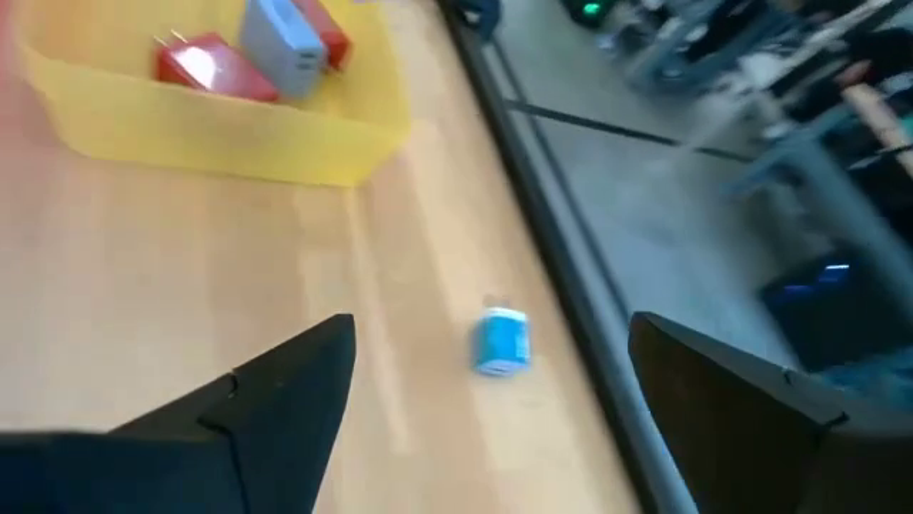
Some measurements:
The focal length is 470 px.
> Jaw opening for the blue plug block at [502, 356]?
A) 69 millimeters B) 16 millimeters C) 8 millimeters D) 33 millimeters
D
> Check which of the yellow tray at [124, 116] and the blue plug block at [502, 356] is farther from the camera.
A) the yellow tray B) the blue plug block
B
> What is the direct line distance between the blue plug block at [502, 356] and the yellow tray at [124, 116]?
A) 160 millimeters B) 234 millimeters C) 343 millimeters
B
